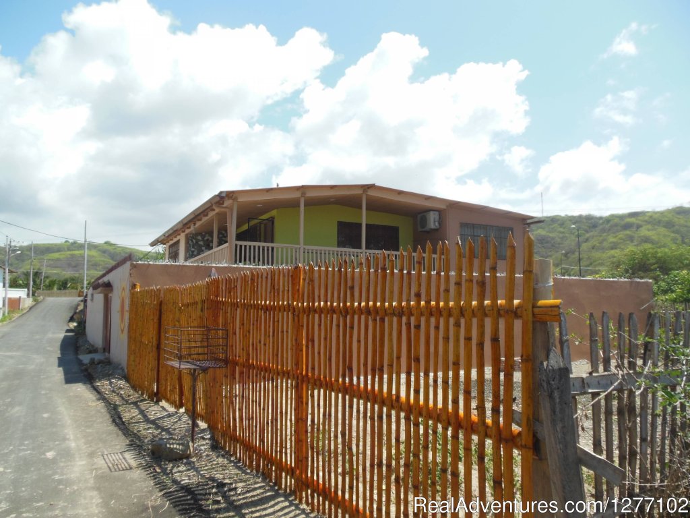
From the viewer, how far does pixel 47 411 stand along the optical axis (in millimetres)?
8258

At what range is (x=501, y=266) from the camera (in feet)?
58.1

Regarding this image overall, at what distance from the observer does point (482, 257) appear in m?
2.65

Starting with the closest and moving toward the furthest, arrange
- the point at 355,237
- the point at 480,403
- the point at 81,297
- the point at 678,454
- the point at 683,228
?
the point at 480,403 < the point at 678,454 < the point at 355,237 < the point at 81,297 < the point at 683,228

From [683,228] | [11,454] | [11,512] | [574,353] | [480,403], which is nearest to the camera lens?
[480,403]

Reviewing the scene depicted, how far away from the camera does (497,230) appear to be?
63.7 ft

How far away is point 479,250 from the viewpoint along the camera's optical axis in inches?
108

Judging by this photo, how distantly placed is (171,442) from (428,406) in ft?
13.1

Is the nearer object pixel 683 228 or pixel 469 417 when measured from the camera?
pixel 469 417

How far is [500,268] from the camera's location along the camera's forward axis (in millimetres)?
16766

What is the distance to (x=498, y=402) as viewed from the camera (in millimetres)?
2434

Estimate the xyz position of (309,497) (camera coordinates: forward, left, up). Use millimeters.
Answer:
(4141, 314, -2112)

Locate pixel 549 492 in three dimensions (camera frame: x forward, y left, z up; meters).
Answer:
(2.28, -1.00, -1.14)

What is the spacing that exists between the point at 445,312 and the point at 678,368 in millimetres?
1549

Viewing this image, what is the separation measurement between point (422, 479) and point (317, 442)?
1.38 metres

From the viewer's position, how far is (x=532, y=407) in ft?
7.58

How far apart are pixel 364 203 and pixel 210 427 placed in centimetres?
1097

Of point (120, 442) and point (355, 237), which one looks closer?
point (120, 442)

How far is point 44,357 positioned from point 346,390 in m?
16.6

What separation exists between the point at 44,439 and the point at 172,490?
304 centimetres

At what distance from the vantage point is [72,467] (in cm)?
542

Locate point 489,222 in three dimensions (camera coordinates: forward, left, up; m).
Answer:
(19.11, -5.92, 1.50)

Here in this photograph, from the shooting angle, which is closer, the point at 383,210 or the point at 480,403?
the point at 480,403
